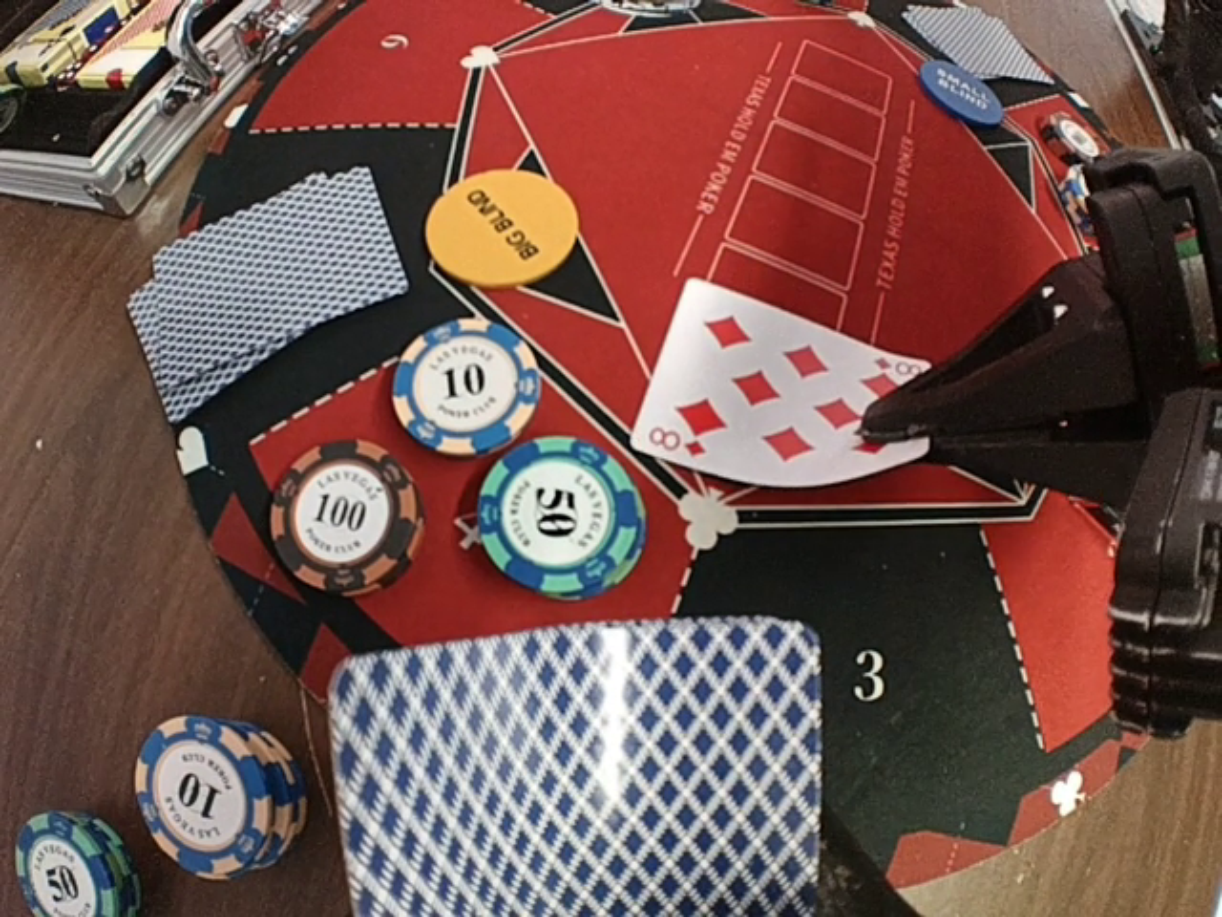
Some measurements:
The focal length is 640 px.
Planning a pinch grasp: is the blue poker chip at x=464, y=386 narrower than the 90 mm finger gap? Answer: yes
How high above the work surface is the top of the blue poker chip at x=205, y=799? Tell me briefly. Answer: Its top is 21 mm up.
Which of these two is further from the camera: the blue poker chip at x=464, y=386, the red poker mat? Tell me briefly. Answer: The red poker mat, it's more distant.
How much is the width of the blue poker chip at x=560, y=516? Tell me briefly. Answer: roughly 41 mm
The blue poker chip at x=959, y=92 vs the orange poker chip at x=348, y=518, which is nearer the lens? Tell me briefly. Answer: Pretty sure it's the orange poker chip.
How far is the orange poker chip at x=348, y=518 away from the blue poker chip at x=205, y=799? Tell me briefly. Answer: roughly 81 mm
